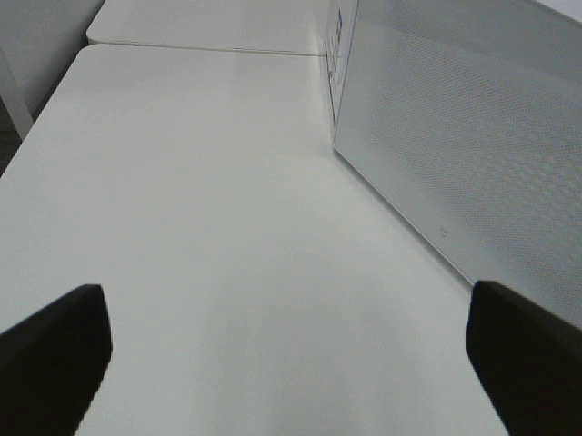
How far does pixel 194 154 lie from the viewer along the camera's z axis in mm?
512

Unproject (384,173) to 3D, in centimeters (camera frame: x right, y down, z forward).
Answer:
(9.7, -2.6, 45.7)

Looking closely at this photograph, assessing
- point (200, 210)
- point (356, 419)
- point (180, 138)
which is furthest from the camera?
point (180, 138)

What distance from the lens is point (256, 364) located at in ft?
1.141

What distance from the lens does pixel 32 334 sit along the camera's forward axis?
0.090 metres

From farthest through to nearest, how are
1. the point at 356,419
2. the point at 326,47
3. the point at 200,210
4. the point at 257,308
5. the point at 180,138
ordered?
the point at 326,47 → the point at 180,138 → the point at 200,210 → the point at 257,308 → the point at 356,419

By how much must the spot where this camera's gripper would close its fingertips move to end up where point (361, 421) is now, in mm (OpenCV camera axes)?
(51, 128, 202)

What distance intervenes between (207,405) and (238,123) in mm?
334

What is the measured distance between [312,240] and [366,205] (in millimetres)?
74

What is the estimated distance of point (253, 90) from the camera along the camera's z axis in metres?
0.605

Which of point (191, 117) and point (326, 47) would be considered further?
point (326, 47)

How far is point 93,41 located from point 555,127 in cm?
65.3

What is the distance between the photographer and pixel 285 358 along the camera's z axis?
0.352 meters

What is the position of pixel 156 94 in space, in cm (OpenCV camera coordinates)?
(-17.4, -13.7, 59.1)

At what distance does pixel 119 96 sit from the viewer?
0.585m

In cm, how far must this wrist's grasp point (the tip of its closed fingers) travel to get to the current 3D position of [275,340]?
25.5

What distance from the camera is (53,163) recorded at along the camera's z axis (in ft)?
1.622

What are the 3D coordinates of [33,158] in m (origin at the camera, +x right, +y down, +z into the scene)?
(-0.283, -0.044, 0.500)

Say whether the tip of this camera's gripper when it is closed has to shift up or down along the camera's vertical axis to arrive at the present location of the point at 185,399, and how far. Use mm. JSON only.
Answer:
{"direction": "down", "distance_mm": 114}

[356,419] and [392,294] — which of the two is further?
[392,294]

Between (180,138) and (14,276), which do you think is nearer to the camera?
(14,276)

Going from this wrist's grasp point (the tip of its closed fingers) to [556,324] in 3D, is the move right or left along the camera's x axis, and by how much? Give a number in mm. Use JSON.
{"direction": "right", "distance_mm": 56}

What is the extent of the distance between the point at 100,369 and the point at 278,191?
0.369 metres

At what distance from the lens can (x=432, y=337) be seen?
1.216ft

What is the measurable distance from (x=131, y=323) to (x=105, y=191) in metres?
0.162

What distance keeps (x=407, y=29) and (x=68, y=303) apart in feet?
1.141

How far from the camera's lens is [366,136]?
46.3cm
